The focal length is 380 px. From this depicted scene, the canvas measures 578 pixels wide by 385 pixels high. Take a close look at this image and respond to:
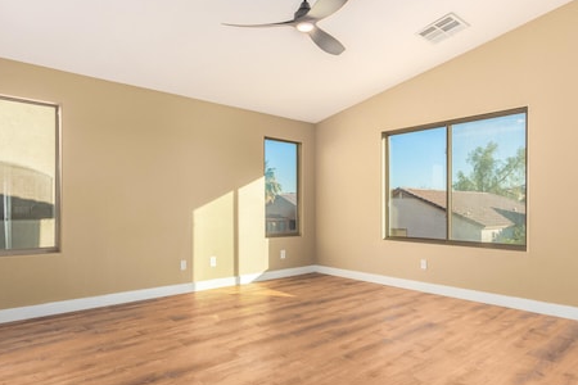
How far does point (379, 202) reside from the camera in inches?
216

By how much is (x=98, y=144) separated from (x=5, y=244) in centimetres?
133

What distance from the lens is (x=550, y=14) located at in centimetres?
395

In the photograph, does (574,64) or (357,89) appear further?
(357,89)

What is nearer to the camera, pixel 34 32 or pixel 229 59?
pixel 34 32

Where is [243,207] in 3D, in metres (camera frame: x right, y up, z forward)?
(-0.65, -0.22, 5.57)

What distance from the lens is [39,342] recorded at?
3.17 meters

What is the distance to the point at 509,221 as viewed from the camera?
13.9 feet

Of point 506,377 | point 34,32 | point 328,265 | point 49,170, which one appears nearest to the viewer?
point 506,377

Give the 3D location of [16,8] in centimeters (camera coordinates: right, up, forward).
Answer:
(-213, 144, 311)

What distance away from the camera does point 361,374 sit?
2.49 meters

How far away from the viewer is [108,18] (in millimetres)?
3339

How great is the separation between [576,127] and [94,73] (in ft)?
16.5

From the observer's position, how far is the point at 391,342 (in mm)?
3077

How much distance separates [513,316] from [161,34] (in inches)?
173

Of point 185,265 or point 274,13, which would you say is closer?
point 274,13

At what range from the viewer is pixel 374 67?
15.5 feet

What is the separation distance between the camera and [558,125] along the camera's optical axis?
384 cm

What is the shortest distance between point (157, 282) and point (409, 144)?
3768 millimetres

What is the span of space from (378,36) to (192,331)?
347 centimetres

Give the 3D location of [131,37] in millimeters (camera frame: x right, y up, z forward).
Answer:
(-1467, 1443, 3674)

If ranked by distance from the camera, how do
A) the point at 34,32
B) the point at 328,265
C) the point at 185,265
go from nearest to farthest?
1. the point at 34,32
2. the point at 185,265
3. the point at 328,265

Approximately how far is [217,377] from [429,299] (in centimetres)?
292
